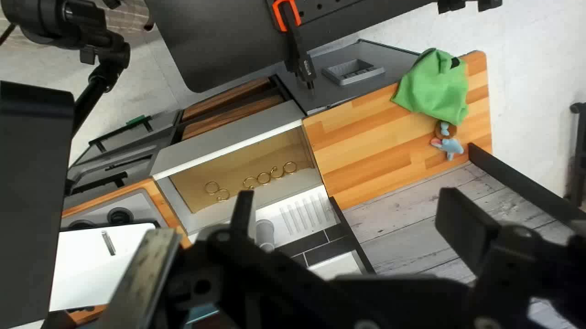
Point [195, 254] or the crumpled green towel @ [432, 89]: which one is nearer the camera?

point [195, 254]

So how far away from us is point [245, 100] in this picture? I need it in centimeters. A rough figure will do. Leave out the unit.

107

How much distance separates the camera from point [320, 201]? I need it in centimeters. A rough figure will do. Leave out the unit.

82

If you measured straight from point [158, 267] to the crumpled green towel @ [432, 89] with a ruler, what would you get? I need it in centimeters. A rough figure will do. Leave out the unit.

74

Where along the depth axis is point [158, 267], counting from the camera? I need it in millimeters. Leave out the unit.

98

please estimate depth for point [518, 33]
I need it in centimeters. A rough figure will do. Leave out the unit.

138

